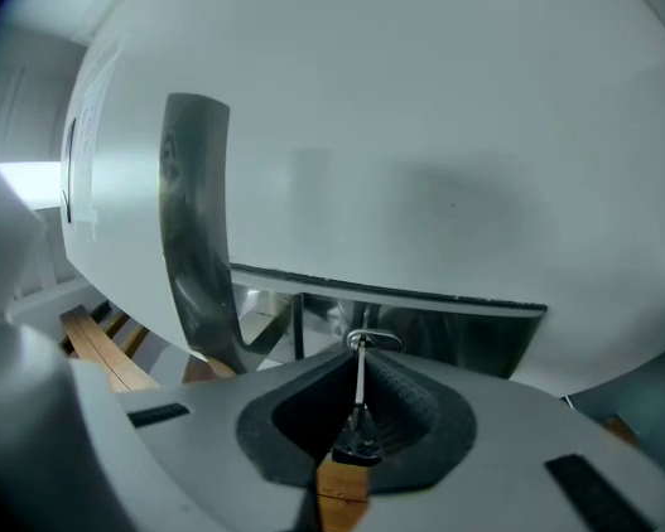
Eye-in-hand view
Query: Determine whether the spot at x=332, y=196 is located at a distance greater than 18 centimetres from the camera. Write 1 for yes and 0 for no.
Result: 0
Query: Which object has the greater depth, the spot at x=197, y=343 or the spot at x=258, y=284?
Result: spot at x=258, y=284
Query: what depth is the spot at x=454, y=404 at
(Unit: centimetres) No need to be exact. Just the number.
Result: 5
